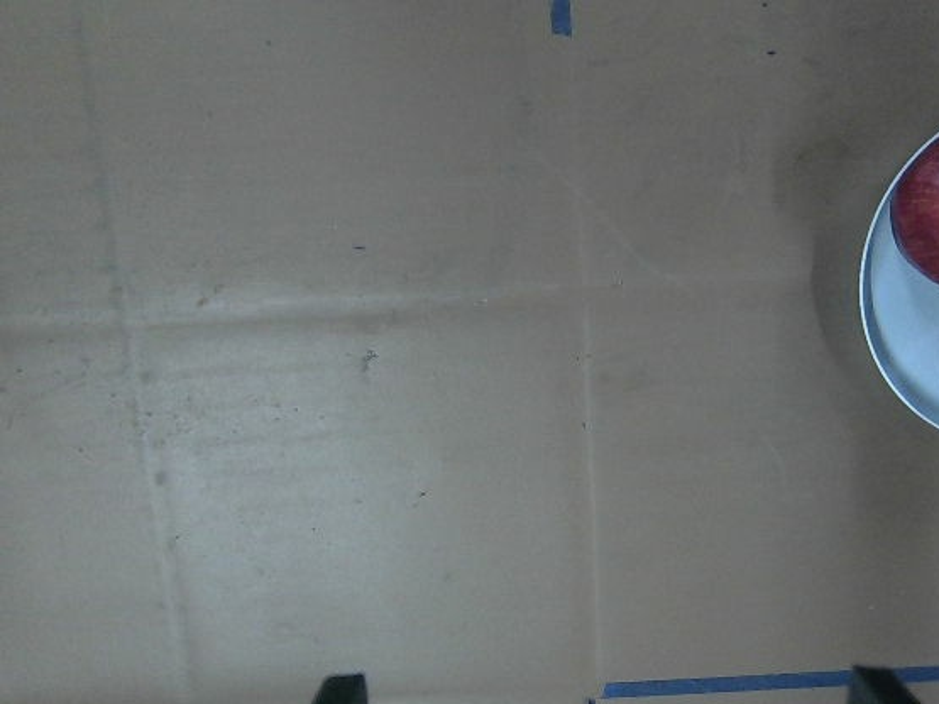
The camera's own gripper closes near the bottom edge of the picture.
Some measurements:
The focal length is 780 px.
the plate seen at [911, 317] lateral side vs the fingertips ... Right.
vertical aim offset for the plate seen at [911, 317], gripper frame ... Up 8.2 centimeters.
the plate seen at [911, 317] offset from the jaw tips along pointing direction ... 27.8 centimeters.
